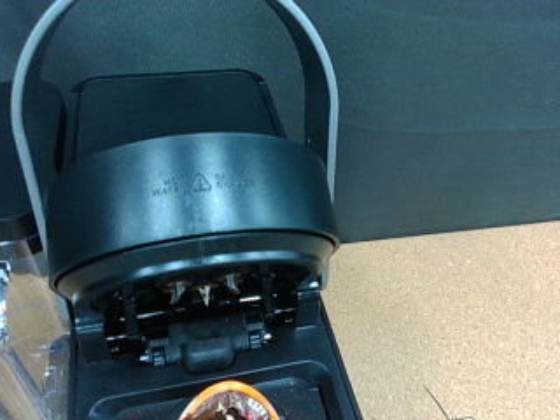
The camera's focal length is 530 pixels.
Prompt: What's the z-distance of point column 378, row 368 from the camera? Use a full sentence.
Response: The distance between the lens and point column 378, row 368 is 54.5 cm.

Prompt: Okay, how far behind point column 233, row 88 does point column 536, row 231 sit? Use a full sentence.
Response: The distance from the camera to point column 536, row 231 exceeds that to point column 233, row 88 by 36.1 cm.

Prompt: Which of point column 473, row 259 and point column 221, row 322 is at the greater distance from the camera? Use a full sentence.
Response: From the camera's viewpoint, the farther of point column 473, row 259 and point column 221, row 322 is point column 473, row 259.

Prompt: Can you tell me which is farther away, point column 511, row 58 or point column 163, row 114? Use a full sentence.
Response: Of point column 511, row 58 and point column 163, row 114, the camera is farther from point column 511, row 58.

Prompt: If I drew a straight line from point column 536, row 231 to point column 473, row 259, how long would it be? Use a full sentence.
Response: Measured in 3D, the distance from point column 536, row 231 to point column 473, row 259 is 10.9 cm.

